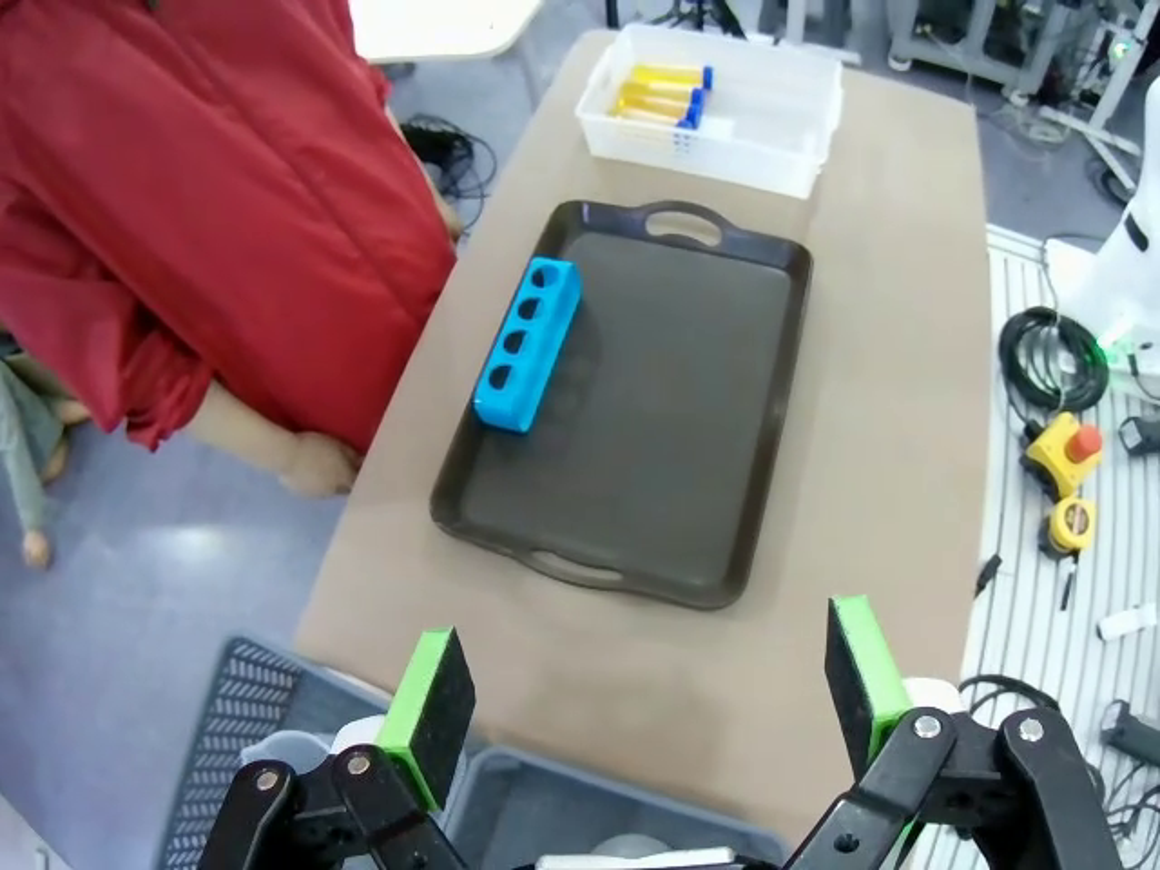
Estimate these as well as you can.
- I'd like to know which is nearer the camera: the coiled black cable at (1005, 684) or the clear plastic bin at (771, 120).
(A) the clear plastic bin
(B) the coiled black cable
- (B) the coiled black cable
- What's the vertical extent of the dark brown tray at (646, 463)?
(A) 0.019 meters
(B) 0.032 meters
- (A) 0.019 meters
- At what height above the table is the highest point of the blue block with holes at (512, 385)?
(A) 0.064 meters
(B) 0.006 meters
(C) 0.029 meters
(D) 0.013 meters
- (A) 0.064 meters
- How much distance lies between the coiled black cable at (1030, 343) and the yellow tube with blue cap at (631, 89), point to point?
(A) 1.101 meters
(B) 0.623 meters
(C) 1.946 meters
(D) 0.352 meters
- (B) 0.623 meters
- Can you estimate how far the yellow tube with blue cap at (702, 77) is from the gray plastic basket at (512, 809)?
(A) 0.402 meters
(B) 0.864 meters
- (B) 0.864 meters
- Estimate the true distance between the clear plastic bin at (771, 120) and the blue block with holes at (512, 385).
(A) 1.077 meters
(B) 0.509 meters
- (B) 0.509 meters
